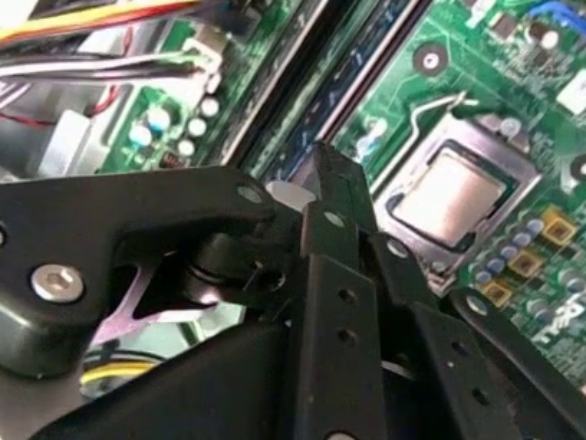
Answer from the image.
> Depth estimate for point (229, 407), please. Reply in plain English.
Around 73 mm.
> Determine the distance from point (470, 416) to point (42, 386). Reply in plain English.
They're about 59 mm apart.
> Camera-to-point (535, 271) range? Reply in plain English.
Maybe 236 mm.
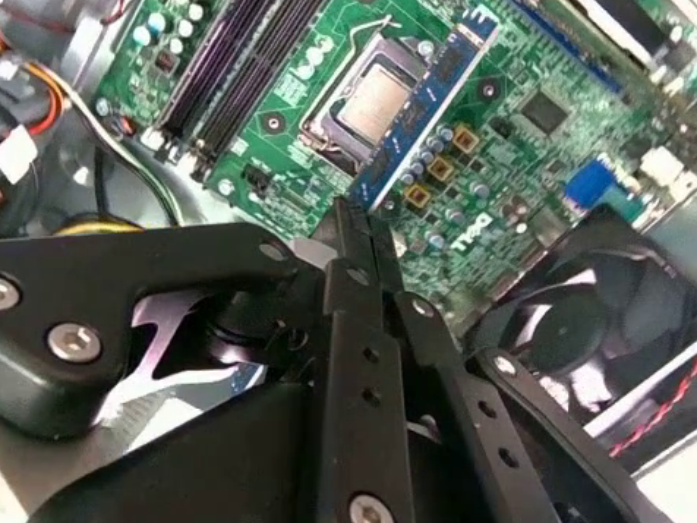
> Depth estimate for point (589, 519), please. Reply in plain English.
Around 100 mm.
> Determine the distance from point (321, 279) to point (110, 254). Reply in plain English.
They're about 47 mm apart.
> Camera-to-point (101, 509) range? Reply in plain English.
Maybe 59 mm.
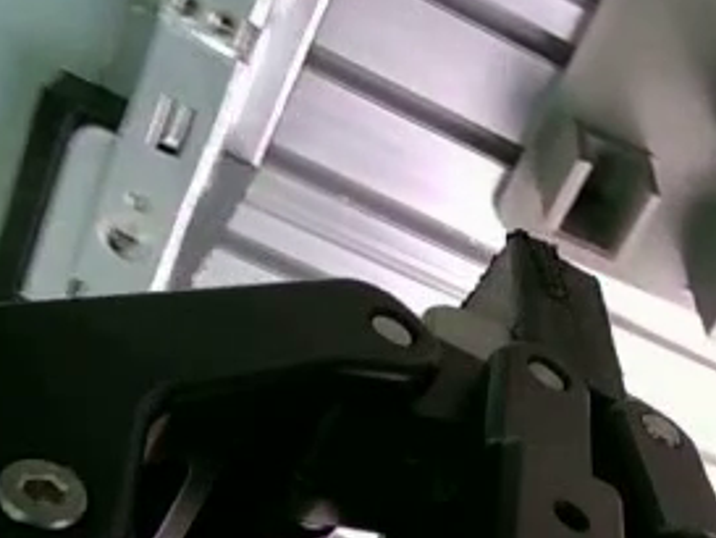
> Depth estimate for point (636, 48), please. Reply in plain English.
Around 348 mm.
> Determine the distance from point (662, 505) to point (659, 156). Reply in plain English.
They're about 271 mm apart.
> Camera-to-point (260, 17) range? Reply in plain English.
Maybe 192 mm.
